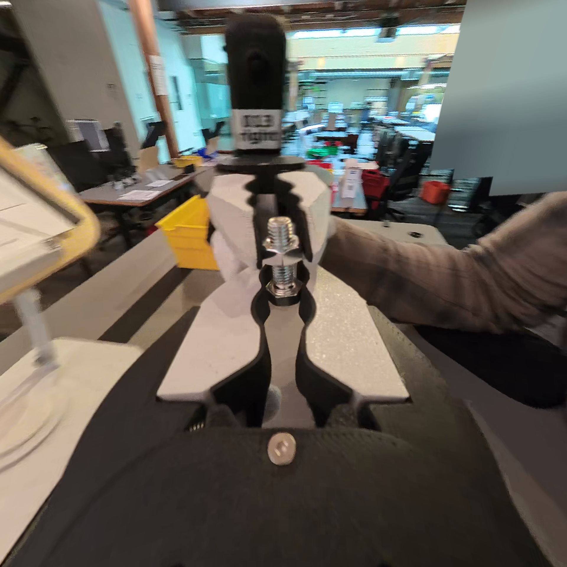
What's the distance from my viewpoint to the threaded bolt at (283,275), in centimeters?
10.2

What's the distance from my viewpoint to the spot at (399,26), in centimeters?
498.5

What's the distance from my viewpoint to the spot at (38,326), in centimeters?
27.1

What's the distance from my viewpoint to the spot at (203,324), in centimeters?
8.5

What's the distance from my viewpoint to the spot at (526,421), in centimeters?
26.4

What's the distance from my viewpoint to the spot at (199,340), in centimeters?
7.8

